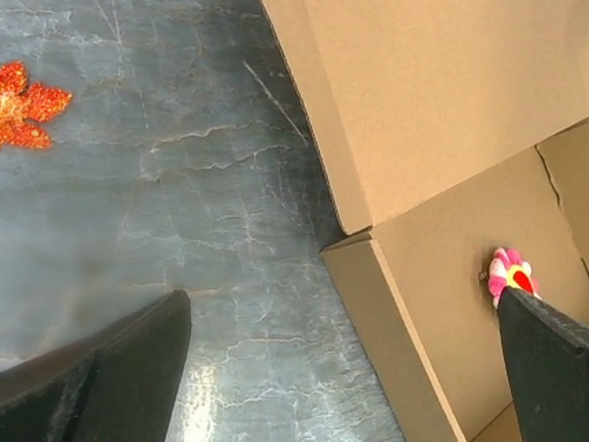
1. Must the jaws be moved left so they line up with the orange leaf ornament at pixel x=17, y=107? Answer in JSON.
{"estimate": true}
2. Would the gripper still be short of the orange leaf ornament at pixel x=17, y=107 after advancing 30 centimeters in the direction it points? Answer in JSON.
{"estimate": false}
